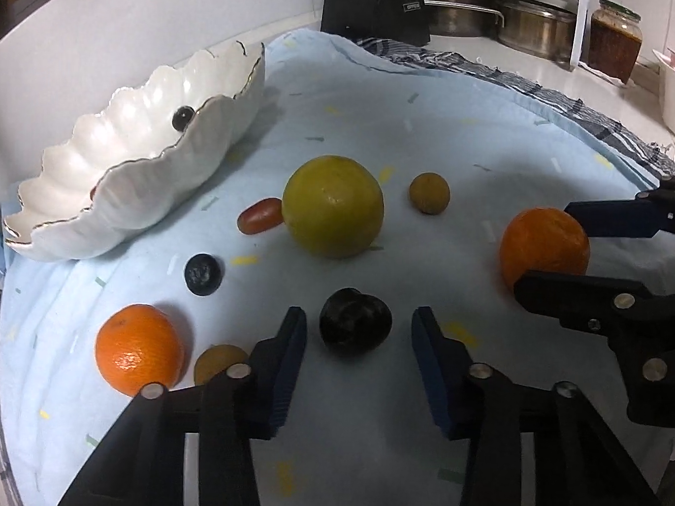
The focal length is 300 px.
Prompt: Before the grasp: does the smooth dark plum at (355, 321) fit within a 2.1 inches grip aperture? Reply YES or NO.
Response: YES

